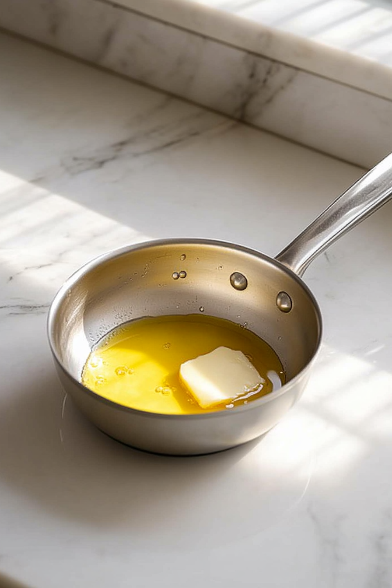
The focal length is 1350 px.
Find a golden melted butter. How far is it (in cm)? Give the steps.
Position in the image: (161, 358)
Edge pixels: (83, 369), (274, 351)
Apparent size = sqrt((274 - 83)^2 + (369 - 351)^2) = 192 px
Real size ≈ 11.3 cm
Depth = focal length * real size / apparent size = 1350 * 11.3 / 192 = 79.5 cm
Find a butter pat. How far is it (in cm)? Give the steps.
Position in the image: (219, 376)
Edge pixels: (180, 379), (258, 373)
Apparent size = sqrt((258 - 180)^2 + (379 - 373)^2) = 78 px
Real size ≈ 4.5 cm
Depth = focal length * real size / apparent size = 1350 * 4.5 / 78 = 77.9 cm
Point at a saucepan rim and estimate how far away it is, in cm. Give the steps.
Position in the image: (176, 242)
Edge pixels: (51, 303), (319, 348)
Apparent size = sqrt((319 - 51)^2 + (348 - 303)^2) = 272 px
Real size ≈ 15.7 cm
Depth = focal length * real size / apparent size = 1350 * 15.7 / 272 = 77.9 cm
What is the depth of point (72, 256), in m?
0.90
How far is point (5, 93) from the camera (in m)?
1.09
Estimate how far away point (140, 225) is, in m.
0.93
